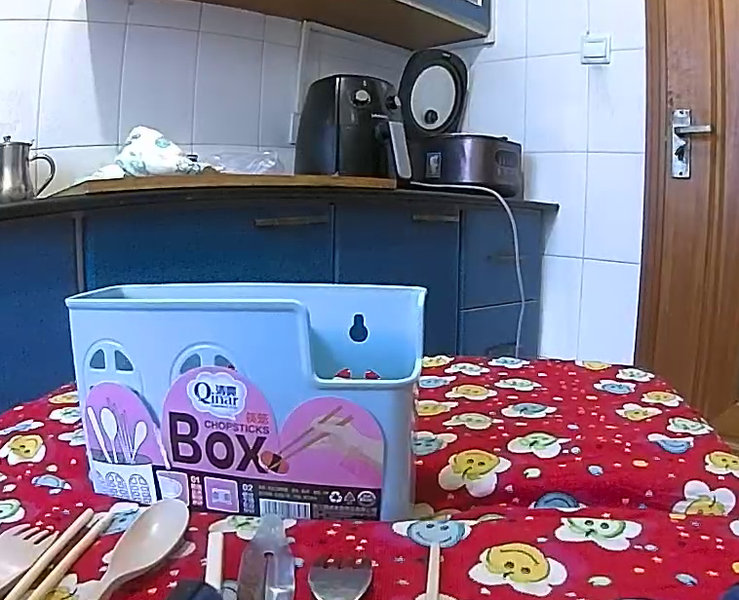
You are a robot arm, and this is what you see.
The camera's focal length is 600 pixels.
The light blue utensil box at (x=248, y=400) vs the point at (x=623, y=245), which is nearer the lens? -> The light blue utensil box at (x=248, y=400).
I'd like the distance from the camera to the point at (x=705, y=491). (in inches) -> 11.5 inches.
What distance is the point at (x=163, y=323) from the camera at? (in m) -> 0.280 metres.
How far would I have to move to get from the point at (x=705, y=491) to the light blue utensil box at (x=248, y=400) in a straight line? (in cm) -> 25.8 centimetres.
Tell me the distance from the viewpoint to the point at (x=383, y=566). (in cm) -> 23.0 centimetres.
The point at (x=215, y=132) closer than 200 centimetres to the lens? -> Yep.
